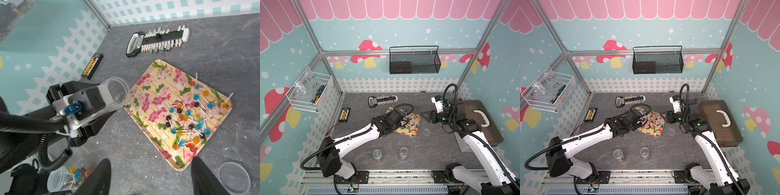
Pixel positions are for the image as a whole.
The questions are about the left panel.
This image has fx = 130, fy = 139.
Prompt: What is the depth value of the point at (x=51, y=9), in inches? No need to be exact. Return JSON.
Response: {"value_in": 28}

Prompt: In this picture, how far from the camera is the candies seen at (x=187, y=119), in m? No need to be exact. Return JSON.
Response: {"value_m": 0.34}

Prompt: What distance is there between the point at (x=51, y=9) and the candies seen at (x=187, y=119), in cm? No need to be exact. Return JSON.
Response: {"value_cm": 80}

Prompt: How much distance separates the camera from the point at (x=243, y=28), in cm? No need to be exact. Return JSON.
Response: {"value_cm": 35}

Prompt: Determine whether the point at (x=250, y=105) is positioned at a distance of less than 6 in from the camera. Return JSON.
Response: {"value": false}

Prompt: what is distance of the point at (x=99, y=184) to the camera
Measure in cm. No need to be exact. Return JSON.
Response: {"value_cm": 8}

